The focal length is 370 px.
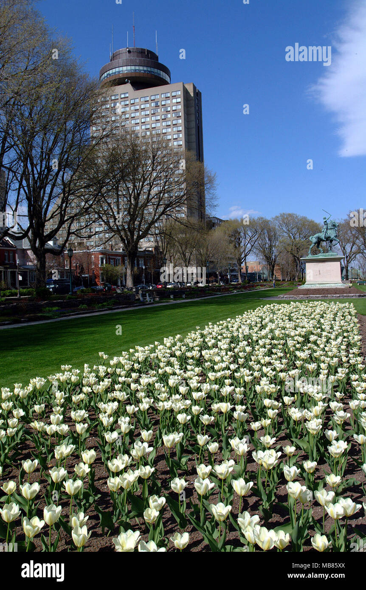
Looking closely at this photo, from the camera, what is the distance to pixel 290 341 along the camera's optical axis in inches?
293

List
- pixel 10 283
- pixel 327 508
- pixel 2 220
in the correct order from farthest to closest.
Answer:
pixel 10 283 > pixel 2 220 > pixel 327 508

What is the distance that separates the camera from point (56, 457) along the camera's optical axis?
3.06 metres

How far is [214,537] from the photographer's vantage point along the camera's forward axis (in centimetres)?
230

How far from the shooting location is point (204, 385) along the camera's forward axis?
15.1 ft

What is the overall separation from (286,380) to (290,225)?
66299mm

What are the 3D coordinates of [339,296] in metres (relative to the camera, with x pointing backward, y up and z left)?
(-27.27, -0.08, -11.46)

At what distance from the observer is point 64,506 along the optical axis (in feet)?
9.79

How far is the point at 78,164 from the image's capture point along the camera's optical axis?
22.3 meters

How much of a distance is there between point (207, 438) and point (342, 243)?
69.0m

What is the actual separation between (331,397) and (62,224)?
72.6ft

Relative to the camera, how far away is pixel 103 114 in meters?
23.8

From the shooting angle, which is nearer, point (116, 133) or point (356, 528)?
point (356, 528)

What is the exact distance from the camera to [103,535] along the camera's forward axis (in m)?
2.60

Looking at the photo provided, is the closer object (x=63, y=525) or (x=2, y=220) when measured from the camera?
(x=63, y=525)

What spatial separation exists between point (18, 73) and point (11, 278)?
4540cm

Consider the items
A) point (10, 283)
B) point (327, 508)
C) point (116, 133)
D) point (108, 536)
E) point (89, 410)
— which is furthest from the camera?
point (10, 283)

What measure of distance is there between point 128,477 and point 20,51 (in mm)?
20689

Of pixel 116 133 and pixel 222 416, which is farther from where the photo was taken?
pixel 116 133

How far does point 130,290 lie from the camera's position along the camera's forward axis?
1282 inches

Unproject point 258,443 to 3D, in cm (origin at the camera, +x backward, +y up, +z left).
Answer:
(-346, -138, -70)

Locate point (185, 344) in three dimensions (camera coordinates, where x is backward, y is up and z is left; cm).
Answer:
(-861, -114, -5)
